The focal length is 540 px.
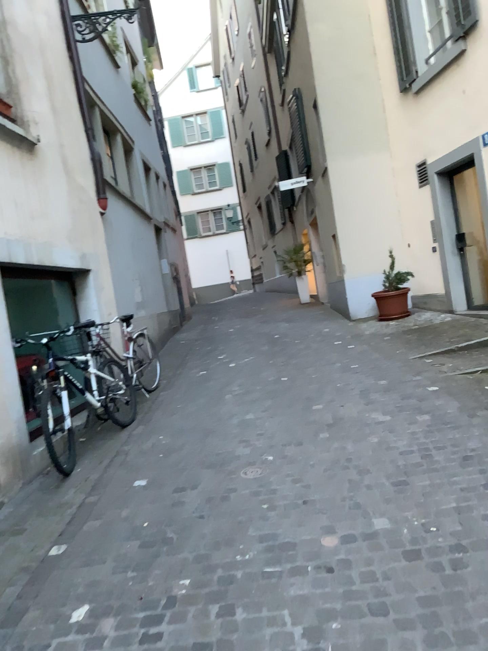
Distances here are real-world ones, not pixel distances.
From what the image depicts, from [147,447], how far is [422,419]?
6.91 ft

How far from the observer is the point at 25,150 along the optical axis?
4.48 m

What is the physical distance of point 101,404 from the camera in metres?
4.80

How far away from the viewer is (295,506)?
296cm

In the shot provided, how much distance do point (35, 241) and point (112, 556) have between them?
9.09ft

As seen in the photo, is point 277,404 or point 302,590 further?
point 277,404

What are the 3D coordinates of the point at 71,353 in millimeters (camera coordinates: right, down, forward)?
(-1361, 278, 4305)

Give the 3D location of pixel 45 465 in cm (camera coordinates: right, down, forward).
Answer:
(-145, 108, 400)

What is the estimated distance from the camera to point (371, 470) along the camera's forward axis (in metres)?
3.26

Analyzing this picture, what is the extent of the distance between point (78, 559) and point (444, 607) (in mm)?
1739

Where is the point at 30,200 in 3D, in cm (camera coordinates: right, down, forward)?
(-176, -97, 449)

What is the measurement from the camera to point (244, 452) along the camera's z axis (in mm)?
3867

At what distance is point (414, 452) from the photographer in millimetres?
3422

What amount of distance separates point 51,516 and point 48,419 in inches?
30.1

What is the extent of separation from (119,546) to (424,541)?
59.4 inches

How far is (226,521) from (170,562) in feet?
1.35

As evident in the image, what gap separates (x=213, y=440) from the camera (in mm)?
4242

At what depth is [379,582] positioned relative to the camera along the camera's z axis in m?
2.22

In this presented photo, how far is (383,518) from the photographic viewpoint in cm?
270
